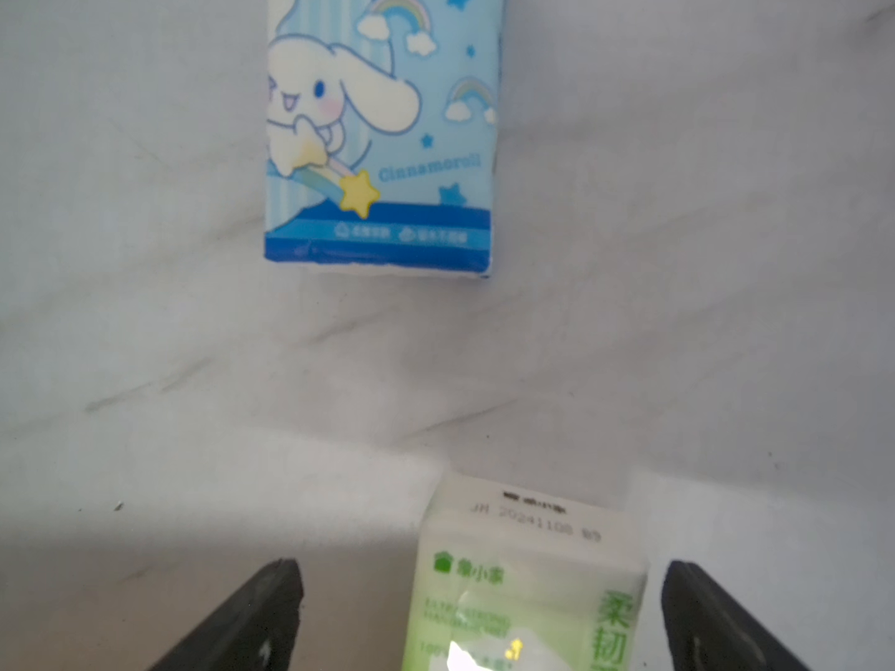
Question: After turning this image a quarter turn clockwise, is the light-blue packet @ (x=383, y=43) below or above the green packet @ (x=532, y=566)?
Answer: above

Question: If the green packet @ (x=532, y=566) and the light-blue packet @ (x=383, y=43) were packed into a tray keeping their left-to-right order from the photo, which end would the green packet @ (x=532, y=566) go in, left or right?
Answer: right

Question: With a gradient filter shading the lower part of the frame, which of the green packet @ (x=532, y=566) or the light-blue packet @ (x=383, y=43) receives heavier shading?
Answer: the green packet

